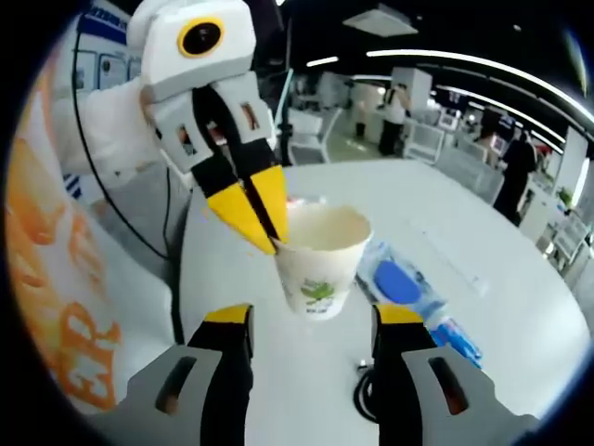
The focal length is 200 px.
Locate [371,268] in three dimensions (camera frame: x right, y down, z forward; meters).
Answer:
(0.125, 0.099, 0.366)

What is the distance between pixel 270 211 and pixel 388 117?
3842 mm

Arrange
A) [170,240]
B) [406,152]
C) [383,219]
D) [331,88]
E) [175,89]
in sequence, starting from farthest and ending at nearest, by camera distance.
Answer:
[331,88], [406,152], [383,219], [170,240], [175,89]

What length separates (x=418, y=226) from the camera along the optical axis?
1.611 feet

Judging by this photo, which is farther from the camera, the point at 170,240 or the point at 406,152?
the point at 406,152

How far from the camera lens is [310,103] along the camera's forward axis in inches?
176.62

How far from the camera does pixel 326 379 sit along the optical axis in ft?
0.664

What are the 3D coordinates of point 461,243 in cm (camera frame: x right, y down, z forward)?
(43.7, 7.5, 43.3)

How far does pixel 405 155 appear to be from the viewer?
94.62 inches

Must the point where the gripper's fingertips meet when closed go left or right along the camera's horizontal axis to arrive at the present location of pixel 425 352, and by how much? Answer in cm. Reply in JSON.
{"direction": "right", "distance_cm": 3.3}

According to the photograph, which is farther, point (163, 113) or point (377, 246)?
point (377, 246)

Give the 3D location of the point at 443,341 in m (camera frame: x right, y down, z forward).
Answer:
(0.220, 0.202, 0.217)

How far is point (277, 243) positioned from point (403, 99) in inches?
151.95

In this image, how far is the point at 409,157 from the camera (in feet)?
7.714

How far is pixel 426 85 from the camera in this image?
10.392 feet

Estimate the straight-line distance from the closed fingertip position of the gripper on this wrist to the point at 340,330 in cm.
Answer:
18.9

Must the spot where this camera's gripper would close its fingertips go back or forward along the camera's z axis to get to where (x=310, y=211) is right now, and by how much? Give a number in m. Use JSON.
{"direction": "forward", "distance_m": 0.031}

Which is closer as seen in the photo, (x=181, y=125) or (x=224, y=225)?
(x=181, y=125)

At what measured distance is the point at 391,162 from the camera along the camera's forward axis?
0.912 metres

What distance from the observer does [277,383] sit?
0.638 feet

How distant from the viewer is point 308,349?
0.789 ft

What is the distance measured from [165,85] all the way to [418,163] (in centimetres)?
115.1

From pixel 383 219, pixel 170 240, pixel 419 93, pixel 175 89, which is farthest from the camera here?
pixel 419 93

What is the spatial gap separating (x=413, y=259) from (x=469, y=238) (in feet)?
0.874

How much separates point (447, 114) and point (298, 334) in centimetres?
371.1

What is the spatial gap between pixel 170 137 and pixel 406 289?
15.48 inches

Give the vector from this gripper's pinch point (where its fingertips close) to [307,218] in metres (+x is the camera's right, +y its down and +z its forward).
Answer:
(-0.012, -0.054, 0.031)
